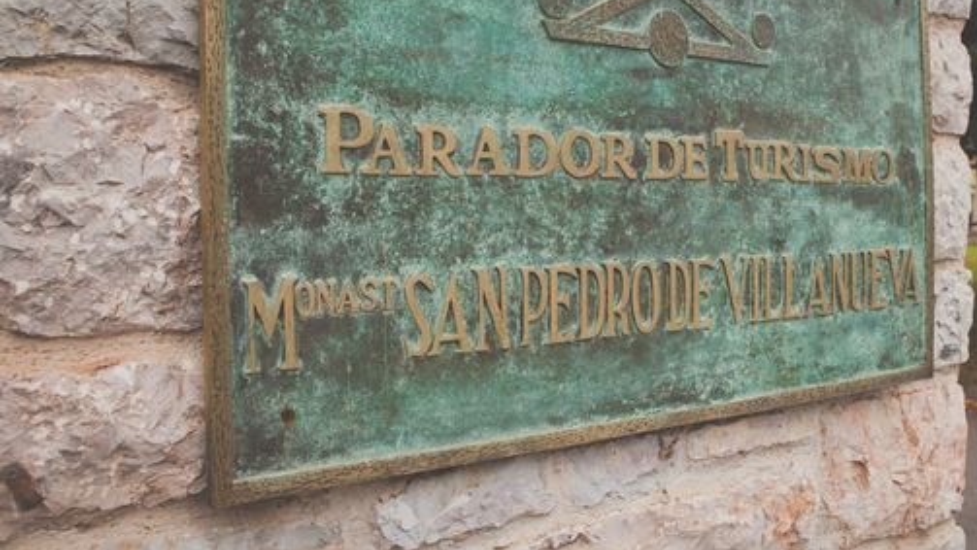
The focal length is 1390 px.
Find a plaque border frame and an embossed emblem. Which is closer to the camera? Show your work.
Plaque border frame: pixel (216, 158), depth ~ 95.9 cm
Embossed emblem: pixel (661, 22), depth ~ 116.8 cm
Compare the depths: 95.9 < 116.8
Closer: plaque border frame
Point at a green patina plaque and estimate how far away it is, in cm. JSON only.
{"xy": [535, 152], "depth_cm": 109.6}
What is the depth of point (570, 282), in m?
1.111
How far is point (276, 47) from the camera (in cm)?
98.3
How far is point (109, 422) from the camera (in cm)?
93.4
